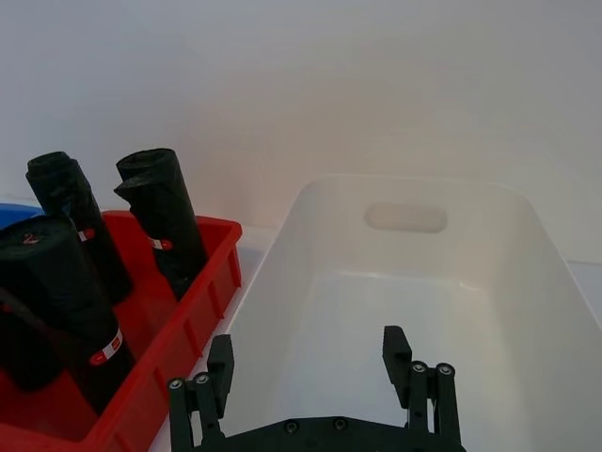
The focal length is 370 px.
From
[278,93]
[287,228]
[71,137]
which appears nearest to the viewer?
[287,228]

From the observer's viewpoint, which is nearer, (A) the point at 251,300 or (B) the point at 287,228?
(A) the point at 251,300

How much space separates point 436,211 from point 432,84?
0.395 ft

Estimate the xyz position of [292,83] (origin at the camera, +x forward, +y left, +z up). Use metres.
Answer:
(0.384, 0.008, 0.149)

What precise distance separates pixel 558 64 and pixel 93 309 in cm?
40.8

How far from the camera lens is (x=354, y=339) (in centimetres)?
33.5

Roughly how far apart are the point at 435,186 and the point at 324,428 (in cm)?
27.3

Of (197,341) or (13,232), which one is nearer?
(13,232)

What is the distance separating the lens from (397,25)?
33.0 cm

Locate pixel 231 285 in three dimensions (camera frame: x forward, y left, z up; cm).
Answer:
(39.4, 7.2, -6.3)

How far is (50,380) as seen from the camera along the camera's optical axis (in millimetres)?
318

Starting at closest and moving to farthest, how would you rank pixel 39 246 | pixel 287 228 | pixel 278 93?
pixel 39 246, pixel 287 228, pixel 278 93

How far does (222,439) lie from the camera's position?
0.113m

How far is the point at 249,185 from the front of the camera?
18.52 inches

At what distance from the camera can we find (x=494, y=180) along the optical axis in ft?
1.256

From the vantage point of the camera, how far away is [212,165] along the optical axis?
0.467 m

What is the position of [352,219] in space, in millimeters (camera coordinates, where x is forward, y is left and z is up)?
(375, -53, 7)

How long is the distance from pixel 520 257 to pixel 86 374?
338 mm

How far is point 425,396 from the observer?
0.418 feet

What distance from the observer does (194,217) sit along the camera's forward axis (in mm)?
337

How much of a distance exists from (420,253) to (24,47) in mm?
522

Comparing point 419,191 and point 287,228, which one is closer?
point 287,228

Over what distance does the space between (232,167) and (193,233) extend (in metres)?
0.150
